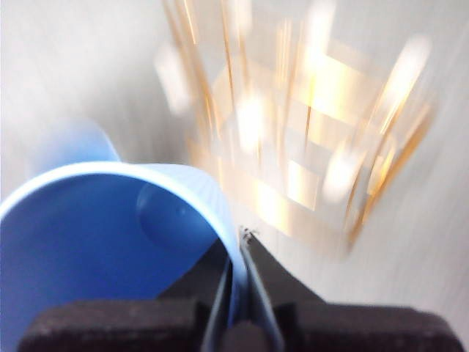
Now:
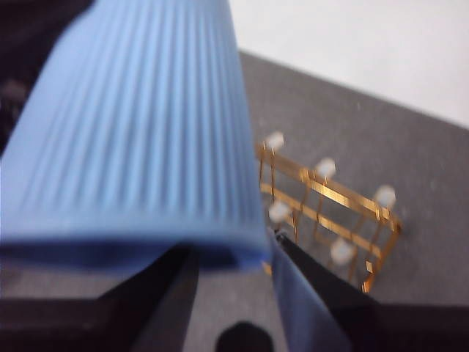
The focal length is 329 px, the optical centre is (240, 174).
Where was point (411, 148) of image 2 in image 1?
out of view
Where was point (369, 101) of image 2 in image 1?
out of view
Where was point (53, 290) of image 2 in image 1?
hidden
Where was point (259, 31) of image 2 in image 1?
out of view
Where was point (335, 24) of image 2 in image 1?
out of view
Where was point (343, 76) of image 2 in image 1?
out of view
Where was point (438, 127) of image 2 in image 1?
out of view
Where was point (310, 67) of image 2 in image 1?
out of view
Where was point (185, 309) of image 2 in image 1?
on the gripper
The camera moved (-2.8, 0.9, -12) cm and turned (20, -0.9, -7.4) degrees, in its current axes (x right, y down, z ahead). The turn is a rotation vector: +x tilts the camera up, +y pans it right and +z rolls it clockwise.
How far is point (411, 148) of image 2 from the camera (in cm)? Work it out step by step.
Match in image 1: out of view, so can't triangulate
Estimated depth ≈ 62.8 cm
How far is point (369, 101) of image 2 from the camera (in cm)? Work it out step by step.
Match in image 1: out of view, so can't triangulate
Estimated depth ≈ 73.1 cm
